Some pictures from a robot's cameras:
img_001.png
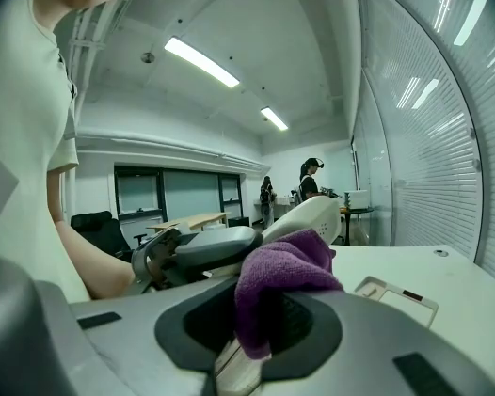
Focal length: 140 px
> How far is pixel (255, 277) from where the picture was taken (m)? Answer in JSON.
{"answer_m": 0.08}
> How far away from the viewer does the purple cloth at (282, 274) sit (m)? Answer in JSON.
{"answer_m": 0.08}
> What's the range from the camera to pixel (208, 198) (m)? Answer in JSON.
{"answer_m": 3.68}
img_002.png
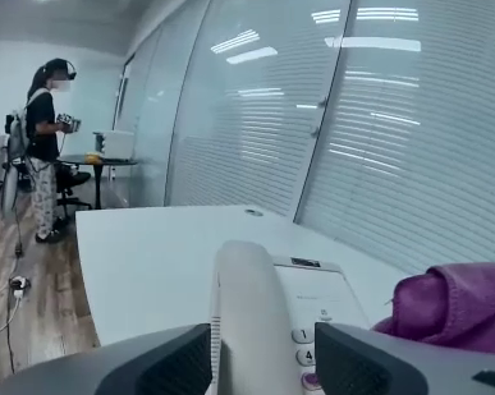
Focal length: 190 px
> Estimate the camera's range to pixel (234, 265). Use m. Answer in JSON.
{"answer_m": 0.16}
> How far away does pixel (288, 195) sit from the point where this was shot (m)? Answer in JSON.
{"answer_m": 0.71}
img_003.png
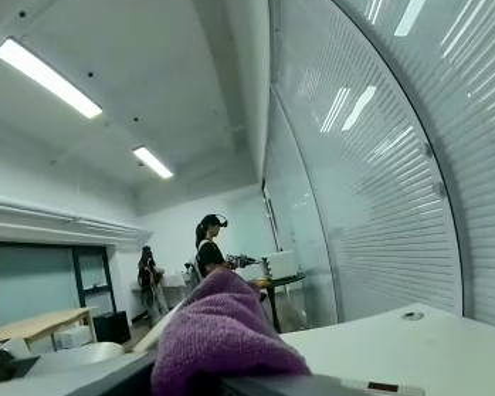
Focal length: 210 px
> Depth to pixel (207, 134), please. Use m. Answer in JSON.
{"answer_m": 4.19}
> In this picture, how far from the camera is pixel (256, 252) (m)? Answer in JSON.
{"answer_m": 4.48}
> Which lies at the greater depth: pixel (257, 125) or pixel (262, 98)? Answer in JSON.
{"answer": "pixel (257, 125)"}
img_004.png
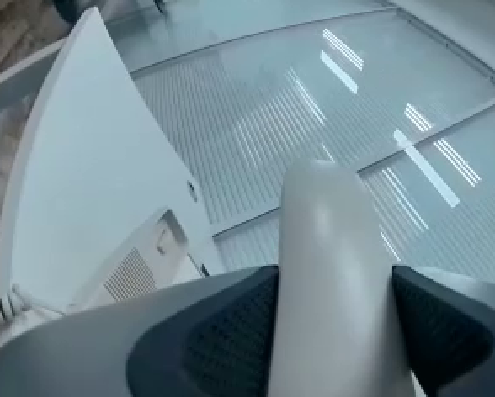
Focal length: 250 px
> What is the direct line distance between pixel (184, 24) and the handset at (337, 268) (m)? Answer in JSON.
{"answer_m": 2.00}
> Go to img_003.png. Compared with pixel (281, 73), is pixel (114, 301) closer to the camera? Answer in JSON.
{"answer": false}
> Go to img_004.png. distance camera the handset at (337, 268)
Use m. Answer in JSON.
{"answer_m": 0.10}
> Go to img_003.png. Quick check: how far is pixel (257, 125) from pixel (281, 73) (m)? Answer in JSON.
{"answer_m": 1.49}
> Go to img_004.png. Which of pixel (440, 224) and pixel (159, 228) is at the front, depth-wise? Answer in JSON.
{"answer": "pixel (159, 228)"}
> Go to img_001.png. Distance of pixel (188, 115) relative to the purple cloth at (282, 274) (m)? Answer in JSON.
{"answer_m": 3.67}
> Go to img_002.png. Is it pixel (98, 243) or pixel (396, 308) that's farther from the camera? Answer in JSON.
{"answer": "pixel (98, 243)"}
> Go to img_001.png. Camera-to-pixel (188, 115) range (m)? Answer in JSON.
{"answer_m": 2.87}
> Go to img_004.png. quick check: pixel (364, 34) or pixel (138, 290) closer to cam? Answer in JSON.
{"answer": "pixel (138, 290)"}
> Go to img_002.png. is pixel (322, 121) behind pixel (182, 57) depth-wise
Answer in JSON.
{"answer": false}
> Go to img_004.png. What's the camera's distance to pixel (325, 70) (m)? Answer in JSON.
{"answer_m": 1.09}
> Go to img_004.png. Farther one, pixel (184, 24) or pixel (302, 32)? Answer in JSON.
{"answer": "pixel (184, 24)"}
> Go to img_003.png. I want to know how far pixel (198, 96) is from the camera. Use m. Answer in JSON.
{"answer_m": 3.22}
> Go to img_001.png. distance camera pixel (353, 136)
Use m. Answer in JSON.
{"answer_m": 3.03}
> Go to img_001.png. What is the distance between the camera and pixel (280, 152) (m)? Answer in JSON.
{"answer_m": 4.75}
